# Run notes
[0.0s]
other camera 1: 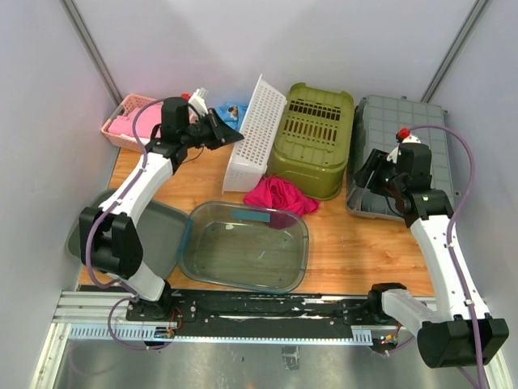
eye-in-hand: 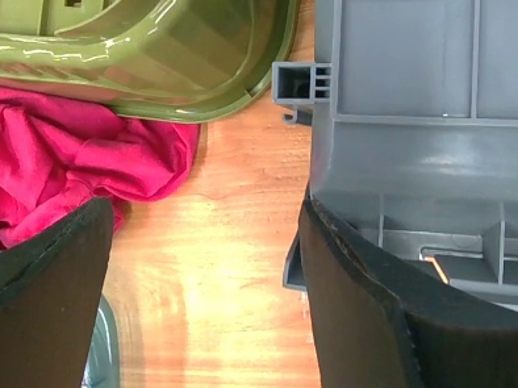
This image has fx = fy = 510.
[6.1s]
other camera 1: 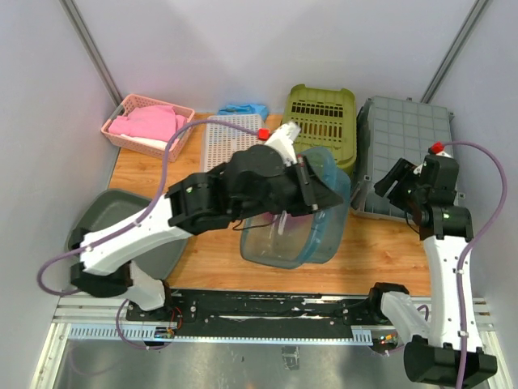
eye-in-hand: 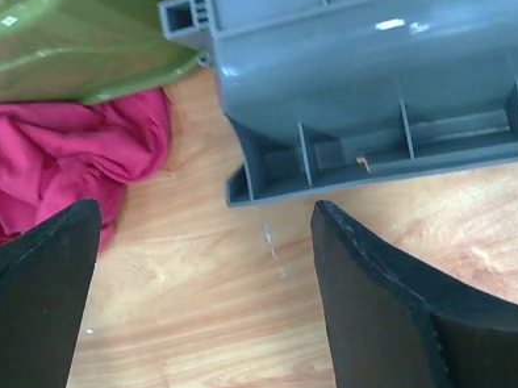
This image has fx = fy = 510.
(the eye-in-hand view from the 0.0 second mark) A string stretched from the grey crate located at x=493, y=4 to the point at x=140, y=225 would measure 29.8 cm.
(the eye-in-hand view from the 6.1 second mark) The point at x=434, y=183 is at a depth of 35.1 cm.
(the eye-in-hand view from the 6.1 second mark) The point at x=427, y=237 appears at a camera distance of 35.6 cm.
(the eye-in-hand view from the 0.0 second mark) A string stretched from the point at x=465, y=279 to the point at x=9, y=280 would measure 20.4 cm.
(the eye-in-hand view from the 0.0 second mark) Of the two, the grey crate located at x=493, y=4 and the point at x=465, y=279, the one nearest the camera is the grey crate located at x=493, y=4.
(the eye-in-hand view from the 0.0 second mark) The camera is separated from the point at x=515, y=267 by 24.7 cm.
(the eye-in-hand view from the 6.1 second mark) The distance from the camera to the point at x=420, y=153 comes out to 26.1 cm.
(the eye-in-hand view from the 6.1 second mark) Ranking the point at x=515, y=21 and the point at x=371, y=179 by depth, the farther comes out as the point at x=371, y=179.
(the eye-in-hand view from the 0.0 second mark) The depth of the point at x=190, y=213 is 39.1 cm.
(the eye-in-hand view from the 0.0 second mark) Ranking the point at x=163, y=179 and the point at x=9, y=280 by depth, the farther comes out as the point at x=163, y=179.
